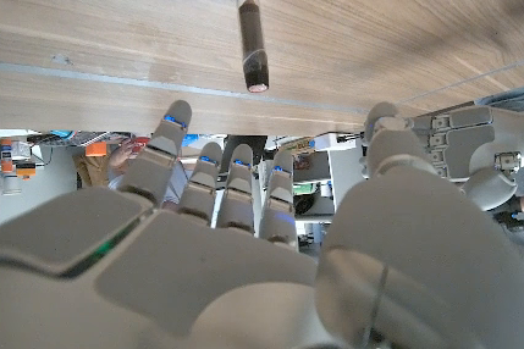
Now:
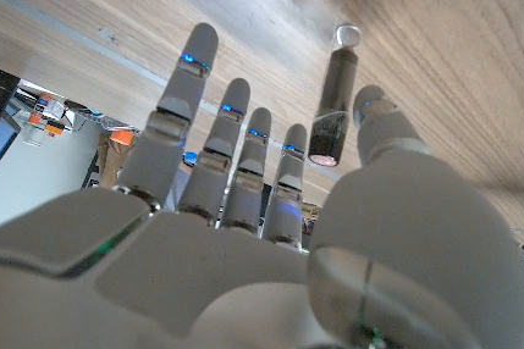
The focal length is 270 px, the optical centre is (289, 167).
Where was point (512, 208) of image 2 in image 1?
[434, 68]
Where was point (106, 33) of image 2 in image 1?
[61, 58]
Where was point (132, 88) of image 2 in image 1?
[96, 96]
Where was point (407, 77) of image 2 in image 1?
[301, 3]
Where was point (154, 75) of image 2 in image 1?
[111, 77]
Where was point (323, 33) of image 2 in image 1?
out of view
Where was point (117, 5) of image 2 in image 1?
[64, 32]
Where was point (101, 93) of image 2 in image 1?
[70, 111]
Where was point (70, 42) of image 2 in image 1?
[30, 77]
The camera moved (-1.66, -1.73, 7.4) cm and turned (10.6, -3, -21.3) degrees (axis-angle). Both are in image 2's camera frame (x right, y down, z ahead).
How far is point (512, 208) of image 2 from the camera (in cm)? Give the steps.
Same point in image 1: (434, 68)
Lens distortion: small, but non-square pixels can throw off triangulation
Depth ≈ 36.9 cm
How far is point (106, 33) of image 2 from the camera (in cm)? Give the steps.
Same point in image 1: (61, 58)
Lens distortion: small, but non-square pixels can throw off triangulation
Depth ≈ 23.4 cm
